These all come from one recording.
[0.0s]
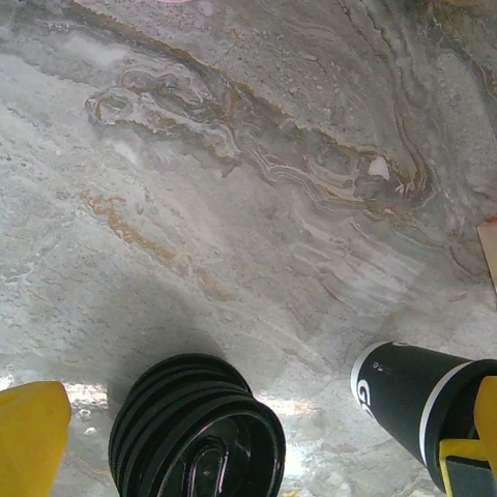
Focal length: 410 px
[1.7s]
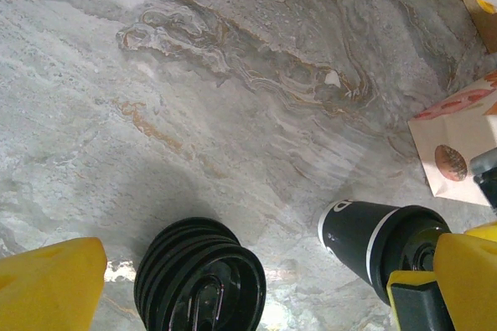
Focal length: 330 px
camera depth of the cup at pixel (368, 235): 0.286 meters
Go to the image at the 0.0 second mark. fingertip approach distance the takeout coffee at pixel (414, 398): 0.129 meters
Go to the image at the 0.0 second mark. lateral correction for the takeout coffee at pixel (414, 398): Right: 0.096 meters
